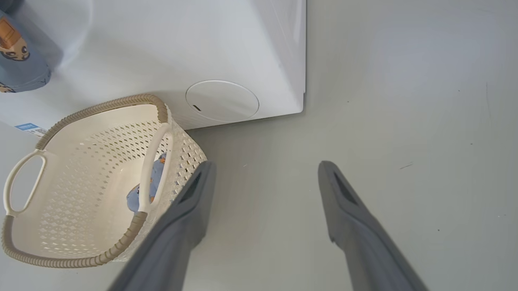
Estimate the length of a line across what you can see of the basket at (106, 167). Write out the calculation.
True size: about 25.1 cm
Edge pixels: (31, 264), (159, 99)
Size in pixels = sqrt((159 - 31)^2 + (264 - 99)^2) = 209 px
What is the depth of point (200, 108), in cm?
39.4
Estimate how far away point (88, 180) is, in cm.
48.1
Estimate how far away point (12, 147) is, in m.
0.736
